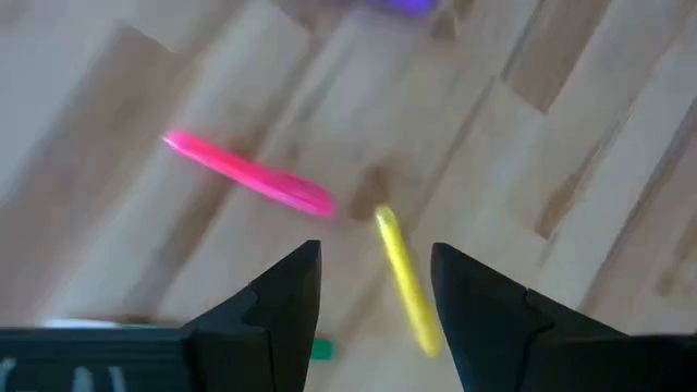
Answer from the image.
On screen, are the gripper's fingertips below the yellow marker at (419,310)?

No.

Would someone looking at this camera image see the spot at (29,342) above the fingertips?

No.

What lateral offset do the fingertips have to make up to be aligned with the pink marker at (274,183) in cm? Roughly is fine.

Left 5 centimeters.

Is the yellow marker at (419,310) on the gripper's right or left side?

Right.

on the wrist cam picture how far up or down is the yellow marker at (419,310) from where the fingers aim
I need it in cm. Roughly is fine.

Down 7 centimeters.

